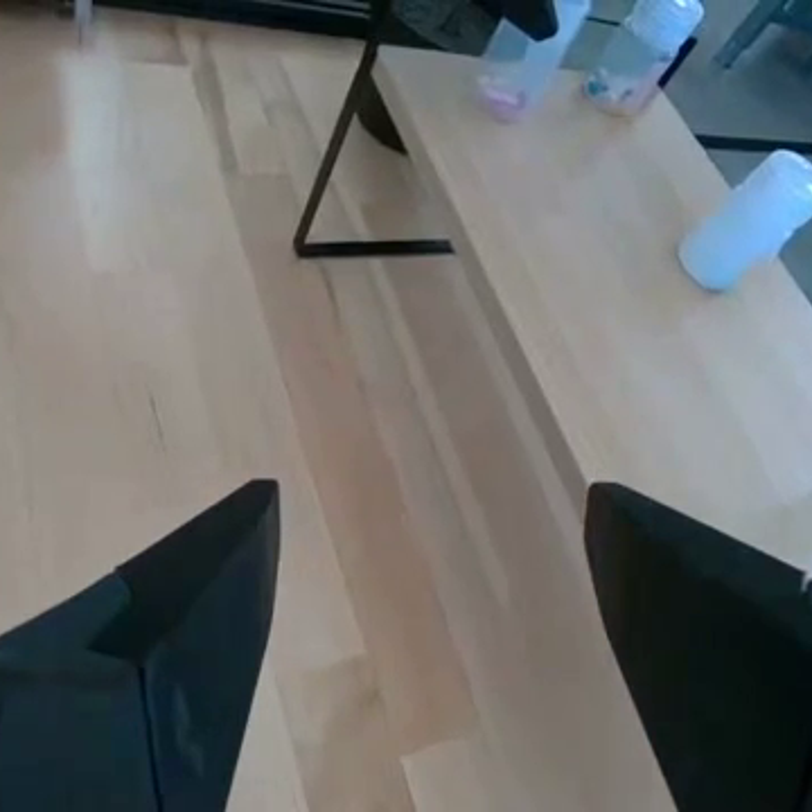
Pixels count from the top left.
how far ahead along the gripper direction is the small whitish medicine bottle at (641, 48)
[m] About 0.327 m.
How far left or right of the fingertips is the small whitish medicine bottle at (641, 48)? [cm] It's 13.5 cm to the right.
